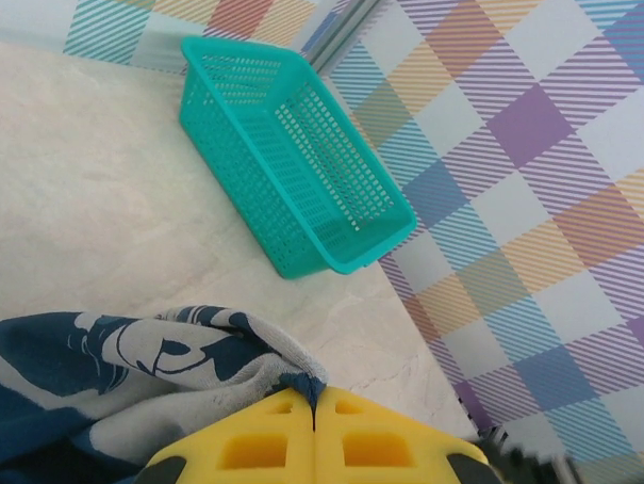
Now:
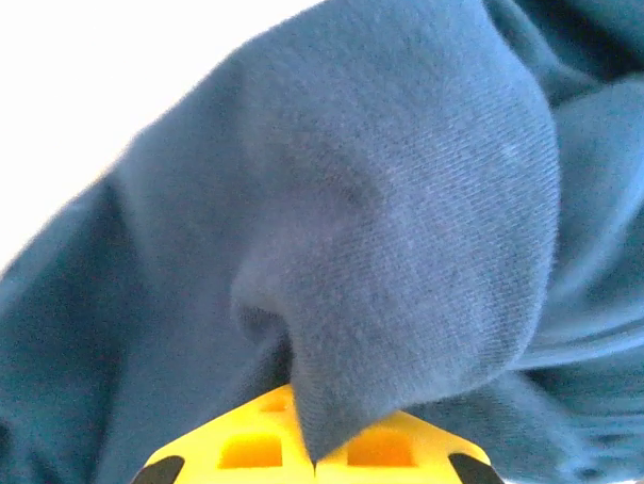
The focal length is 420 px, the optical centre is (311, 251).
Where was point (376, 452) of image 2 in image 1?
moved
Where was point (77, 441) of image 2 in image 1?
out of view
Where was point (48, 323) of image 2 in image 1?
out of view
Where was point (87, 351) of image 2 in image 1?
out of view
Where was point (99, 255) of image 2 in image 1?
out of view
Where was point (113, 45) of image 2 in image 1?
out of view
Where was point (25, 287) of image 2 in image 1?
out of view
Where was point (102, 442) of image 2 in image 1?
out of view
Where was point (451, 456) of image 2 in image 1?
on the gripper
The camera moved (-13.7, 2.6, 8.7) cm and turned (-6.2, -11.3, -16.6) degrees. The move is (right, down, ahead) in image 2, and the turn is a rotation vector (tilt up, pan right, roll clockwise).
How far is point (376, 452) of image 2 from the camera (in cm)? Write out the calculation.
Same point in image 1: it moved, so can't triangulate
Estimated depth ≈ 7.1 cm
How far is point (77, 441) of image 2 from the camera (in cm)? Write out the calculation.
Same point in image 1: out of view, so can't triangulate
Estimated depth ≈ 17.1 cm
